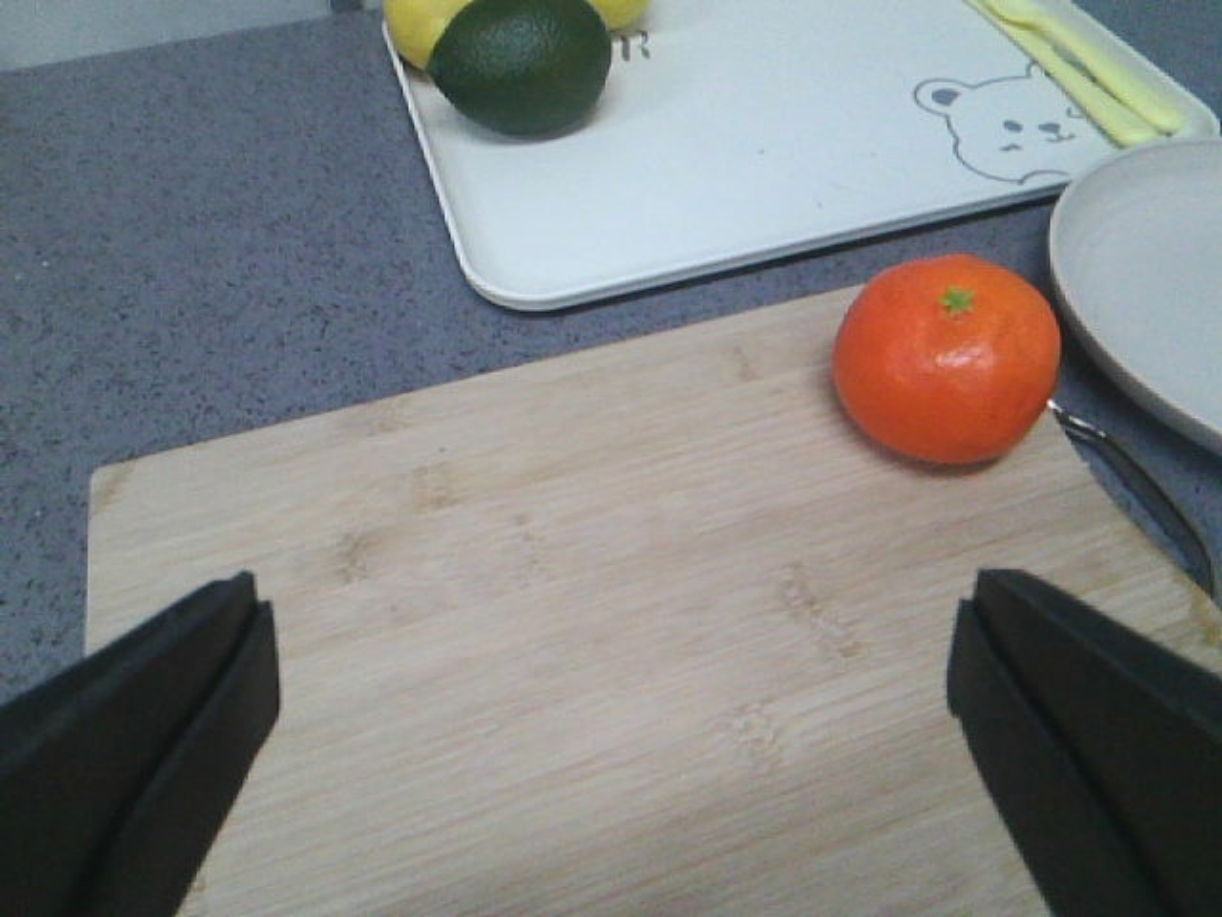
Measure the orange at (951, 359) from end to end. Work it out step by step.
Real size ≈ 6.7 cm
Opposite edges: (850, 309), (1043, 405)
Size in pixels = sqrt((1043 - 850)^2 + (405 - 309)^2) = 216 px
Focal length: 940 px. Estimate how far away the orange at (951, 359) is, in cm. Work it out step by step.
Distance = focal length * real size / size in pixels = 940 * 6.7 / 216 = 29.2 cm
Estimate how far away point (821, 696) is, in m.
0.27
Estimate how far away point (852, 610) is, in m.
0.29
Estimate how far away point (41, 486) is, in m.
0.33
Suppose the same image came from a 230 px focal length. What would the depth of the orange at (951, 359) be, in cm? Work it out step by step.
Distance = focal length * real size / size in pixels = 230 * 6.7 / 216 = 7.1 cm
